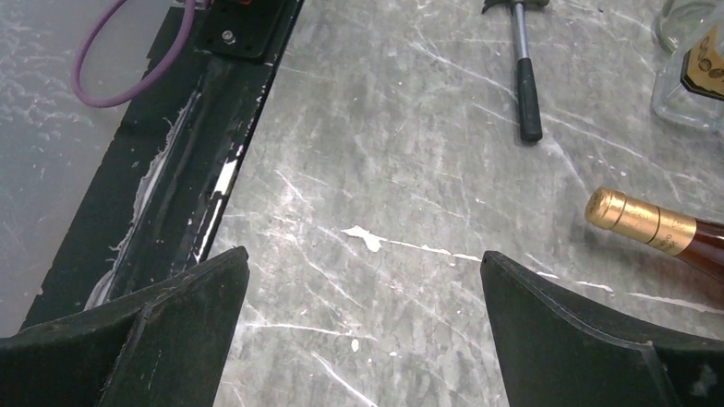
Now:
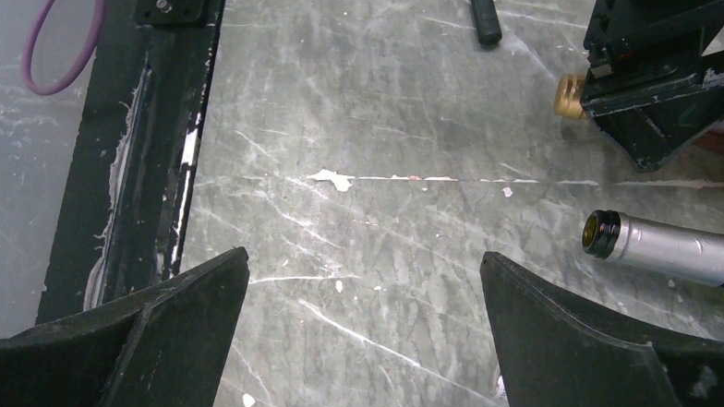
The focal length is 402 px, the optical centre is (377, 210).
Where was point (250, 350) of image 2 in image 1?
[252, 396]
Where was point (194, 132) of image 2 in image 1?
[233, 163]
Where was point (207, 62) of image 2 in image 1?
[258, 98]
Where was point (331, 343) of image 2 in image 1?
[338, 403]
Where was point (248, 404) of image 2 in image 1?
out of view
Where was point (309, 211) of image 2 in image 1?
[336, 265]
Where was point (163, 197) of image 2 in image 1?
[189, 221]
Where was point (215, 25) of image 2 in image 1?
[273, 65]
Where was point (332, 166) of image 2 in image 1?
[366, 225]
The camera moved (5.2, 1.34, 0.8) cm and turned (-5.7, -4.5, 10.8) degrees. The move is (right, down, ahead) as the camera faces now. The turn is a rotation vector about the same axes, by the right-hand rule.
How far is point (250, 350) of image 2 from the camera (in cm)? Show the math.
Same point in image 1: (252, 396)
Lens distortion: small
With the camera's turn undone = (252, 396) rotated by (5.7, 4.5, -10.8) degrees = (321, 363)
Parallax in x = 321 - 250 = 71 px
Pixels from centre = 321 - 377 = -56 px
Depth = (focal length * move right - pixels from centre * move ahead) / parallax = (402 * 5.2 - (-56) * 0.8) / 71 = (2090.4 - (-44.8)) / 71 = 2135.2 / 71 = 30.1 cm
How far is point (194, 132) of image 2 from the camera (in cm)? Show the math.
Same point in image 1: (233, 163)
Lens distortion: small
With the camera's turn undone = (233, 163) rotated by (5.7, 4.5, -10.8) degrees = (256, 149)
Parallax in x = 256 - 194 = 62 px
Pixels from centre = 256 - 377 = -121 px
Depth = (focal length * move right - pixels from centre * move ahead) / parallax = (402 * 5.2 - (-121) * 0.8) / 62 = (2090.4 - (-96.8)) / 62 = 2187.2 / 62 = 35.3 cm
